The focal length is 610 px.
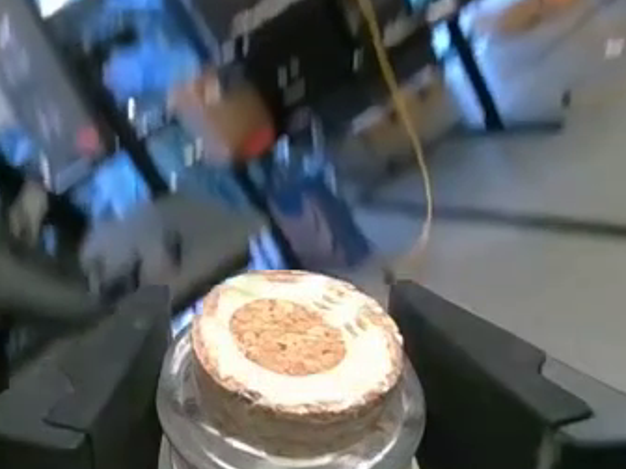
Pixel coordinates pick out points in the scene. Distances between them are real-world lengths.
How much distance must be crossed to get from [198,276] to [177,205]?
319 millimetres

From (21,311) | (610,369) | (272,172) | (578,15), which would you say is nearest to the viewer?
(21,311)

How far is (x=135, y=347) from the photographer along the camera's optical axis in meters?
0.08

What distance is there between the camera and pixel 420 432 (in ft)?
0.30

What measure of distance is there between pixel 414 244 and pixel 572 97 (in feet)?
4.17

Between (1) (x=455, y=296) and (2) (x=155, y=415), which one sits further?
(1) (x=455, y=296)

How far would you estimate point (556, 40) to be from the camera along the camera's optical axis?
410.4 cm

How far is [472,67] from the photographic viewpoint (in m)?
3.40

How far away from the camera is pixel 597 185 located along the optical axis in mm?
2474

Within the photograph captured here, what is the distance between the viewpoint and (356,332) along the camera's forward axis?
0.320 ft

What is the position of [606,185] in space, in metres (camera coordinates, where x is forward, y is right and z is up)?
(2.446, 1.094, 0.192)

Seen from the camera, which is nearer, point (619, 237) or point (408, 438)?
point (408, 438)

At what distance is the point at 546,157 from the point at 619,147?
1.009ft

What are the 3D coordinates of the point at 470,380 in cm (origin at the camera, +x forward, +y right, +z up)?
(7.9, 1.9, -1.8)

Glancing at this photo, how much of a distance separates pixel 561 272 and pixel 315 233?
109.0 centimetres

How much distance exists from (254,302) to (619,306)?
6.469 ft

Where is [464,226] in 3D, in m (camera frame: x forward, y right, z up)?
(2.687, 0.630, 0.040)

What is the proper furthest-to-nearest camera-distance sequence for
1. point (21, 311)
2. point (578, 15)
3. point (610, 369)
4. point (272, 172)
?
point (578, 15), point (272, 172), point (610, 369), point (21, 311)

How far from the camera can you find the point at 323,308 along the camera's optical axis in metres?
0.10

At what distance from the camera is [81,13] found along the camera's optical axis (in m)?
3.12

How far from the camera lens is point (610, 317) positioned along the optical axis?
1844 millimetres

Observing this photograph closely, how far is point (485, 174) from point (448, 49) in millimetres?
814

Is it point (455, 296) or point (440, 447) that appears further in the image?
point (455, 296)
